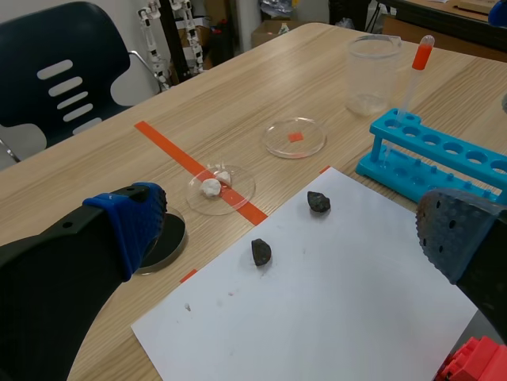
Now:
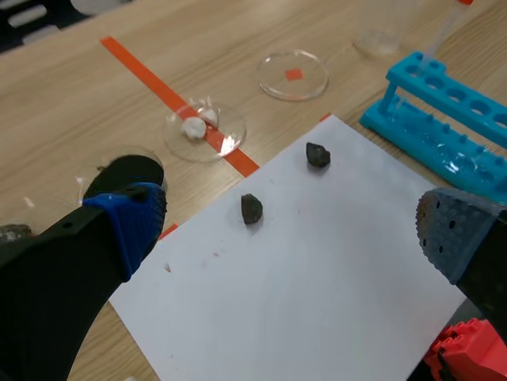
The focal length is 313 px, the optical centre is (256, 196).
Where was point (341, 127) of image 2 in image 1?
[339, 177]
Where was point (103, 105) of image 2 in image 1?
[136, 175]
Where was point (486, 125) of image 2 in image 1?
[459, 161]
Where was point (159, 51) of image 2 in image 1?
[182, 129]
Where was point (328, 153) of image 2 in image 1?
[327, 199]
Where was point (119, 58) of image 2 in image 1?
[149, 137]
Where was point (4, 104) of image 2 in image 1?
[58, 180]
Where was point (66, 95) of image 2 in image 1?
[106, 169]
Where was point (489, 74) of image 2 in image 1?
[472, 120]
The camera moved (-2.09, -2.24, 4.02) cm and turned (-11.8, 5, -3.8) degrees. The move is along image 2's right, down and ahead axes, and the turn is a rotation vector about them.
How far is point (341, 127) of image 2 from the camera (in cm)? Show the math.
Same point in image 1: (339, 177)
Lens distortion: small
Without the rotation = (339, 177) rotated by (11.8, -5, 3.8) degrees = (316, 116)
Shift in x = 316 − 341 = -25 px
Pixels from centre = 316 − 256 = 60 px
Depth = (focal length × move right − pixels from centre × move ahead) / shift = (313 × (-2.09) − 60 × 4.02) / (-25) = (-654.17 − 241.2) / (-25) = -895.37 / (-25) = 35.8 cm
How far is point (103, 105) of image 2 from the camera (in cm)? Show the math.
Same point in image 1: (136, 175)
Lens distortion: small
Without the rotation = (136, 175) rotated by (11.8, -5, 3.8) degrees = (102, 97)
Shift in y = 97 − 105 = -8 px, too small to triangulate
Depth ≈ 37.0 cm
